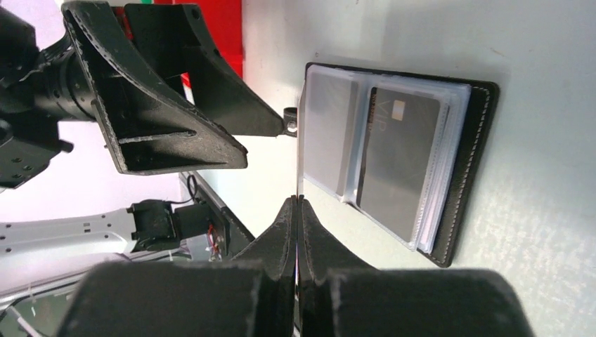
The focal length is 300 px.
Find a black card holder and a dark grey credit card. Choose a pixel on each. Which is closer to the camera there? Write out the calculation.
Black card holder: pixel (485, 89), depth ≈ 13.9 cm
Dark grey credit card: pixel (402, 112), depth ≈ 17.4 cm
Comparison: 13.9 < 17.4
Closer to the camera: black card holder
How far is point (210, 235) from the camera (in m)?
0.595
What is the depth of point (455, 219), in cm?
16.0
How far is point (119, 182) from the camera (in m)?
0.778
